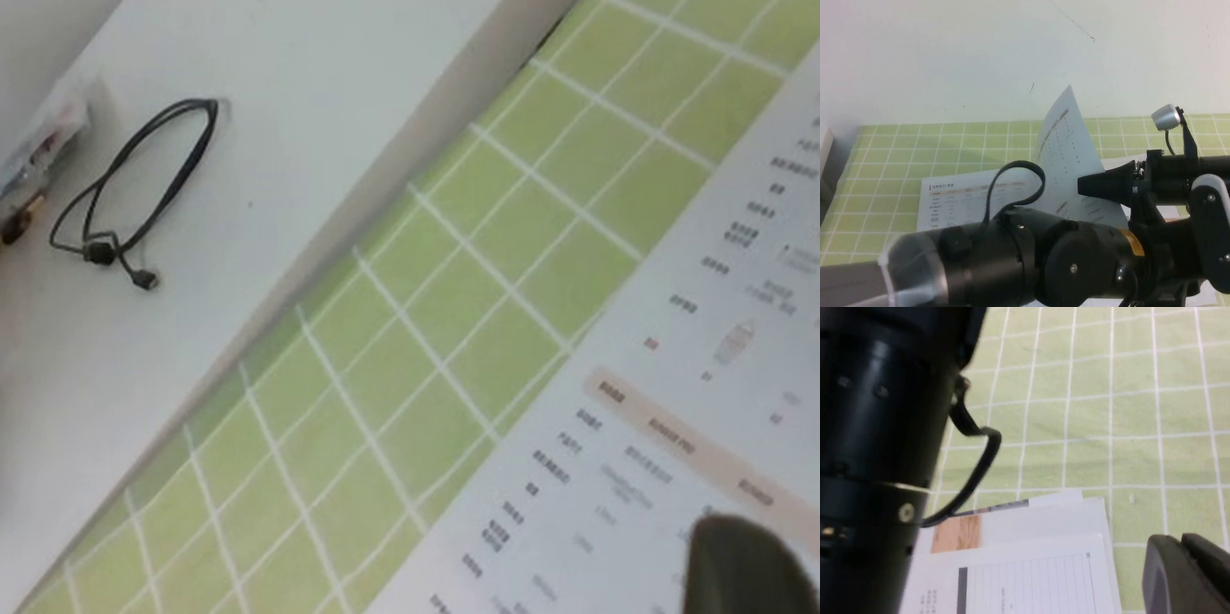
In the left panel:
Question: what depth is the spot at [248, 535] at
Answer: 19.8 inches

Question: The spot at [424, 487] or the spot at [117, 278]: which one is nearer the camera?
Answer: the spot at [424, 487]

Question: depth of the spot at [679, 11]
Answer: 19.6 inches

Question: Which object has the greater depth, the spot at [244, 605] or the spot at [459, 87]?
Answer: the spot at [459, 87]

Question: How far away from the viewer does the spot at [472, 324] sit?
Answer: 18.8 inches

